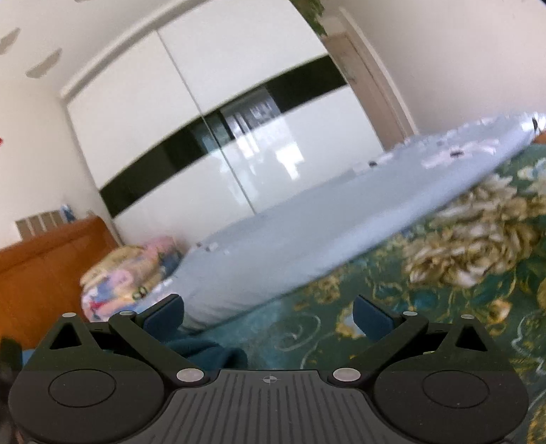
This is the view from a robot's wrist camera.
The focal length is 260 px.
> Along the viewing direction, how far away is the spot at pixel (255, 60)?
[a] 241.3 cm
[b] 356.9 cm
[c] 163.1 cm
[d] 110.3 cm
[c] 163.1 cm
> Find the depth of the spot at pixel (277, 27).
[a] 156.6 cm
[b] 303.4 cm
[a] 156.6 cm
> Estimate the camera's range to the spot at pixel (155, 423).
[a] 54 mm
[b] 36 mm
[b] 36 mm
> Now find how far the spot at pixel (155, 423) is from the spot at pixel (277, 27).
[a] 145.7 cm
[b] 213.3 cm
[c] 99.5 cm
[b] 213.3 cm
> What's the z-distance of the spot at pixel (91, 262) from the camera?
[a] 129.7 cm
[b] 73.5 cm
[a] 129.7 cm
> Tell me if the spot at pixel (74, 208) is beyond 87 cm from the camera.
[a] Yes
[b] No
[a] Yes
